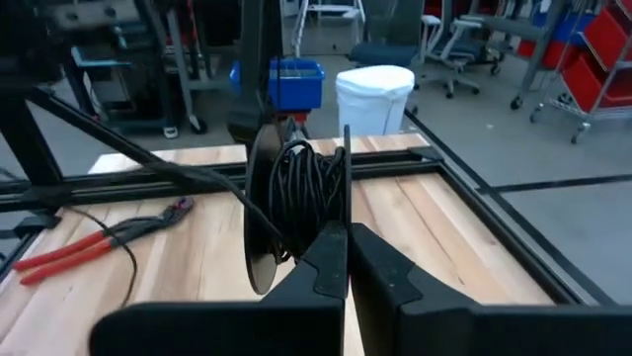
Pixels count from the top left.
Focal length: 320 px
* **farther one between the spot at <318, 285> and the white bin at <374, 94>:** The white bin at <374, 94>
* **the small round dark reel at <297, 193> depth estimate:** 13 cm
* **the spot at <609, 296> depth:** 135 cm
